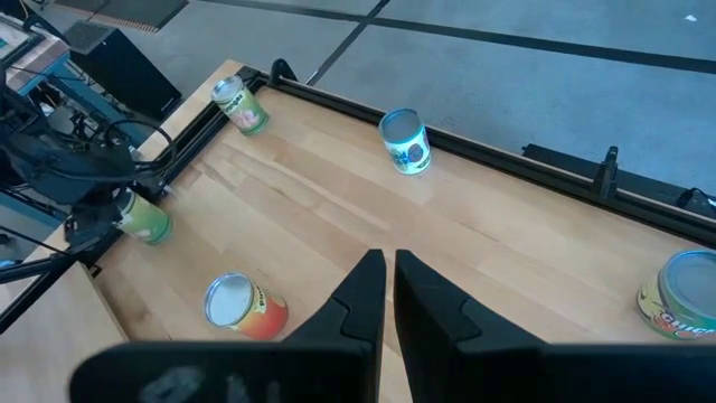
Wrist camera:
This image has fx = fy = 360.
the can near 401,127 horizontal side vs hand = right
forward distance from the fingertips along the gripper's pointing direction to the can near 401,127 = 43.0 cm
